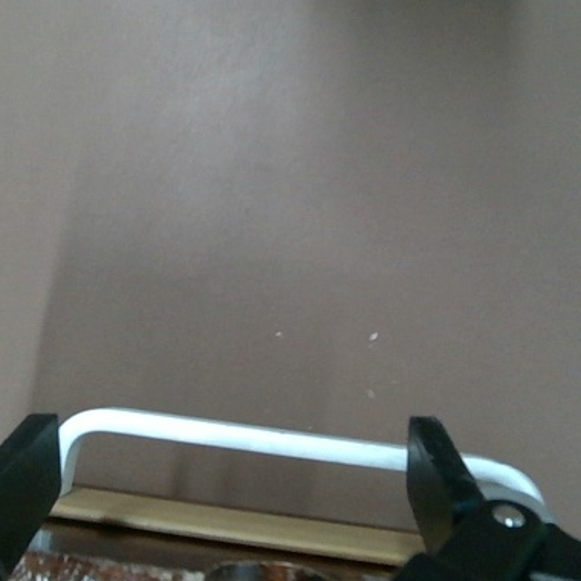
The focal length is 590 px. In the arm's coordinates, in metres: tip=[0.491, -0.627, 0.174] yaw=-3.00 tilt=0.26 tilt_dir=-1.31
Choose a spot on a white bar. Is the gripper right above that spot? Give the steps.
White bar: at (159, 425)
Going straight down, the gripper lands at: (265, 386)
Error right in the image ≈ -0.037 m
Error up in the image ≈ -0.005 m
Image right, in the arm's axes = (cos(yaw), sin(yaw)) = (cos(-3.00), sin(-3.00)) = (-0.990, -0.141)
Image up, in the arm's axes = (-sin(yaw), cos(yaw)) = (0.141, -0.990)
Move = error right * image right + error up * image up = -0.037 * (-0.990, -0.141) + (-0.005) * (0.141, -0.990) = (0.036, 0.010) m
Goal = tip + move = (0.491, -0.627) + (0.036, 0.010) = (0.527, -0.617) m
Distance to move = sqrt(0.036^2 + 0.010^2) = 0.037 m
Lined up (within 0.02 m)? 0.037 >= 0.02, so no
